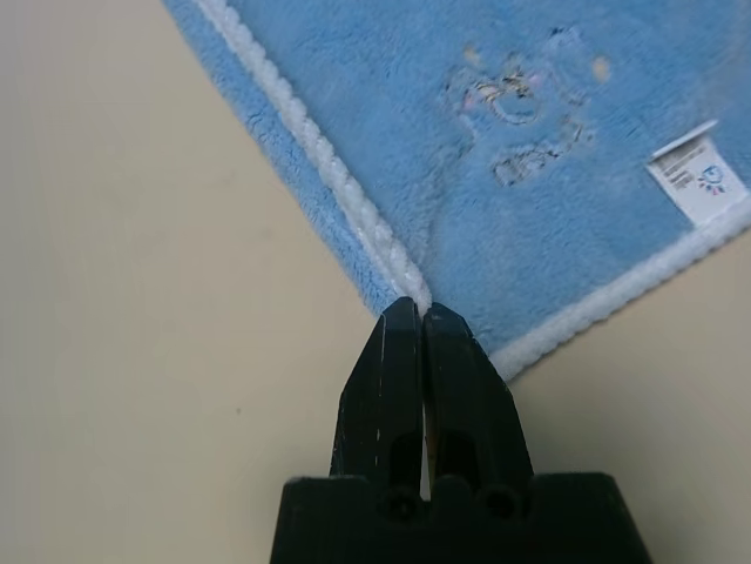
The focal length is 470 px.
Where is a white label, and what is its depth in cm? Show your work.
Position in the image: (689, 169)
Edge pixels: (677, 141), (719, 214)
Size in pixels = √((719 − 677)² + (214 − 141)²) = 84 px
True size ≈ 2.7 cm
Depth = focal length × true size / size in pixels = 470 × 2.7 / 84 = 15.1 cm
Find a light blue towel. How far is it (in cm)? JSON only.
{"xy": [462, 143], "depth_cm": 14.2}
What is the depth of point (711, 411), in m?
0.138
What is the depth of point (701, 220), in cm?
14.4
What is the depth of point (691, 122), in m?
0.146
